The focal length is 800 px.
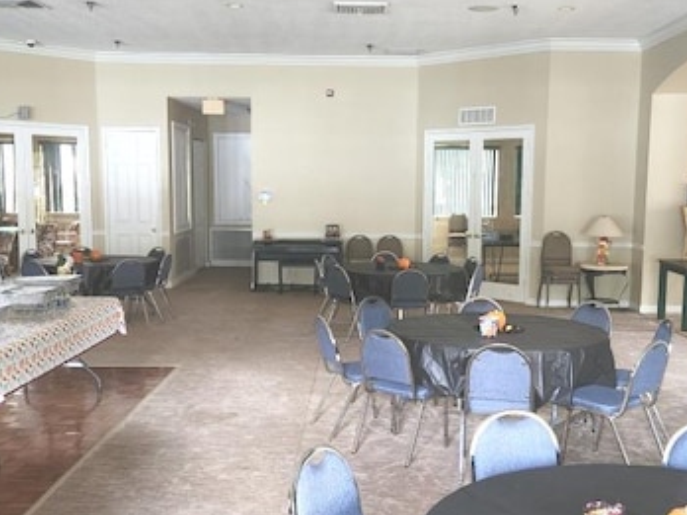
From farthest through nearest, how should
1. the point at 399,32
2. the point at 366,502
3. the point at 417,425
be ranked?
1. the point at 399,32
2. the point at 417,425
3. the point at 366,502

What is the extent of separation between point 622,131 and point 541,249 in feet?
6.05

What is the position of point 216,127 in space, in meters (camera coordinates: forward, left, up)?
(15.34, 2.42, 2.48)

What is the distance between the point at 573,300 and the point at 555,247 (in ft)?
2.67

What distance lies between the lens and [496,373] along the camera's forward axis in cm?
431

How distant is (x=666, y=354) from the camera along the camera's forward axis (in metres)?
4.56

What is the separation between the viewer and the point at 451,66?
1133 centimetres

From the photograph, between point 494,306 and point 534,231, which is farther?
point 534,231

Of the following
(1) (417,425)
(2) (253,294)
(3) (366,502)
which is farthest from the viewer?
(2) (253,294)

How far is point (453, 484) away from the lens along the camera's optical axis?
4.43 meters

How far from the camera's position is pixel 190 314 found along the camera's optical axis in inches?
398

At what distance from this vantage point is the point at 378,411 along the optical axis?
589cm

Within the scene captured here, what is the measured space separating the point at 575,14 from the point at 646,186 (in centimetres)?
246

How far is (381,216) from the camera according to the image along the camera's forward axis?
1204cm

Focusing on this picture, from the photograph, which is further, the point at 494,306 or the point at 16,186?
the point at 16,186

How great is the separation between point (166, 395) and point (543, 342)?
3130 millimetres

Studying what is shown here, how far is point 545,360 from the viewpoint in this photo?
4539 millimetres

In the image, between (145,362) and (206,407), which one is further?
(145,362)

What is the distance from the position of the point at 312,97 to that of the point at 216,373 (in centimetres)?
596

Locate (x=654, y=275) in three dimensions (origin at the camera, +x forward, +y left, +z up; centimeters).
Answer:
(997, -396, -23)

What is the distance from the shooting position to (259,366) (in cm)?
735

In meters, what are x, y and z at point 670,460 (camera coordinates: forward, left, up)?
(2.85, -1.20, -0.75)

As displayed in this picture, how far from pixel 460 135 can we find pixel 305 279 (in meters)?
3.21
